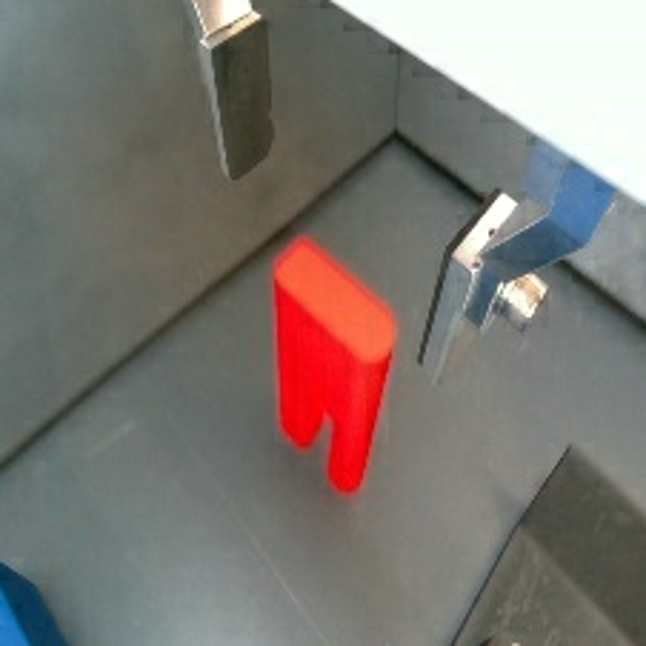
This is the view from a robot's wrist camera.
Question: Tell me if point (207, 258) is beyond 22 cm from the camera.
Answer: yes

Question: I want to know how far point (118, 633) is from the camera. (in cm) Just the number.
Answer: 20.6

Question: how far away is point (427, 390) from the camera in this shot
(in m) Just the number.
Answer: 0.275

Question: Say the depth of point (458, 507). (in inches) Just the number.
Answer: 9.5

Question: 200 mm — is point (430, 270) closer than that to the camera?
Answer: no

